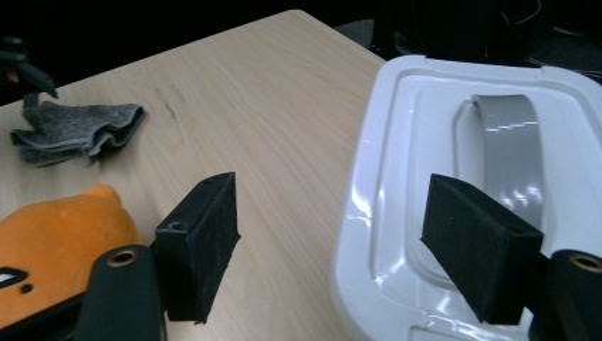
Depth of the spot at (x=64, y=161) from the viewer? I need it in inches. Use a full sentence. Measured from the camera, the spot at (x=64, y=161) is 15.8 in away.
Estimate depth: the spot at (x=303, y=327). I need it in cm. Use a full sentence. The camera sees the spot at (x=303, y=327) at a depth of 25.7 cm.
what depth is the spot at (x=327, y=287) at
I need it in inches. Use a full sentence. In this image, the depth of the spot at (x=327, y=287) is roughly 10.9 in.
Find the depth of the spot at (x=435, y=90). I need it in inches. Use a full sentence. The range from the camera to the spot at (x=435, y=90) is 9.6 in.
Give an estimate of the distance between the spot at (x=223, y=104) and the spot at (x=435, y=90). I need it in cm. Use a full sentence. As the crow flies, the spot at (x=223, y=104) to the spot at (x=435, y=90) is 31.0 cm.
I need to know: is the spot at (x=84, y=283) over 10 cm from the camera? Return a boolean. true
